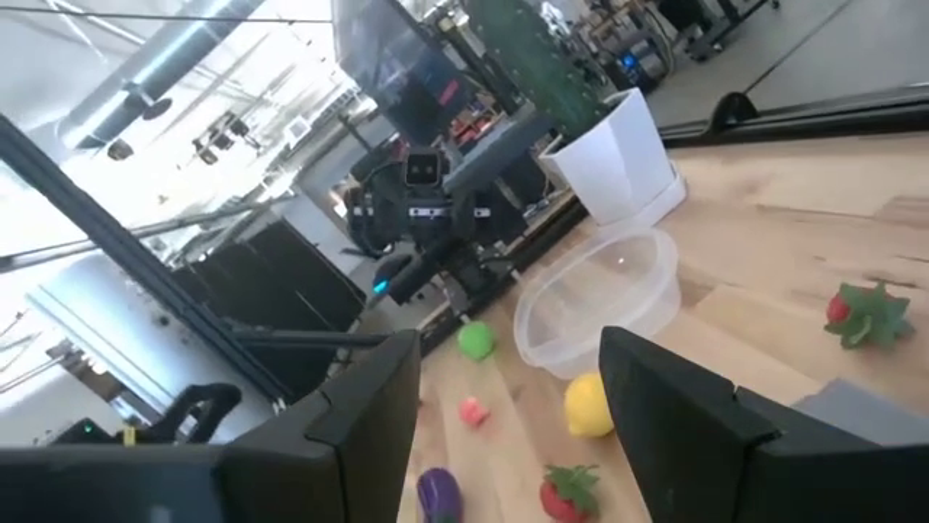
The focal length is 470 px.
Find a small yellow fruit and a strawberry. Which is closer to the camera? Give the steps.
Small yellow fruit: pixel (588, 416), depth ≈ 34.4 cm
Strawberry: pixel (569, 501), depth ≈ 30.2 cm
Comparison: 30.2 < 34.4
Answer: strawberry
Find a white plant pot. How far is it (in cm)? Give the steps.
Pixel: (611, 164)
Edge pixels: (592, 129), (660, 217)
Apparent size = √((660 - 592)² + (217 - 129)²) = 111 px
Real size ≈ 13.6 cm
Depth = focal length × real size / apparent size = 470 × 13.6 / 111 = 57.6 cm
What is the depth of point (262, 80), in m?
4.197
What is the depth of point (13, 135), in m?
0.668
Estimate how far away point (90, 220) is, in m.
0.688
